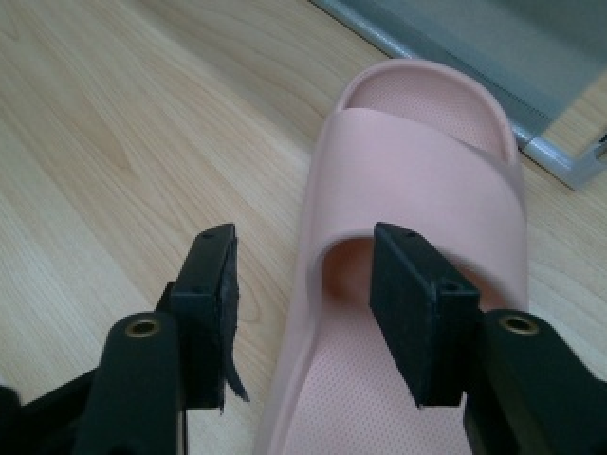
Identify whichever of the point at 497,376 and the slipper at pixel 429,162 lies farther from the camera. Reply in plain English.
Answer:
Between the point at 497,376 and the slipper at pixel 429,162, the greater distance from the camera belongs to the slipper at pixel 429,162.
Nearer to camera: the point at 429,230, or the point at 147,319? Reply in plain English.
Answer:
Out of the point at 429,230 and the point at 147,319, closest to the camera is the point at 147,319.
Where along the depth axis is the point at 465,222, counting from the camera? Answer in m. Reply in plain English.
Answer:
In camera coordinates, the point at 465,222 has a depth of 0.145 meters.
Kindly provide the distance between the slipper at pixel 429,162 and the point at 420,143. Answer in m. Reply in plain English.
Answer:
In the real scene, the slipper at pixel 429,162 and the point at 420,143 are separated by 0.011 meters, point to point.
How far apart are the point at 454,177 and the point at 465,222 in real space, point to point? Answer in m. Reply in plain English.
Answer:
The segment joining the point at 454,177 and the point at 465,222 has a length of 0.023 meters.
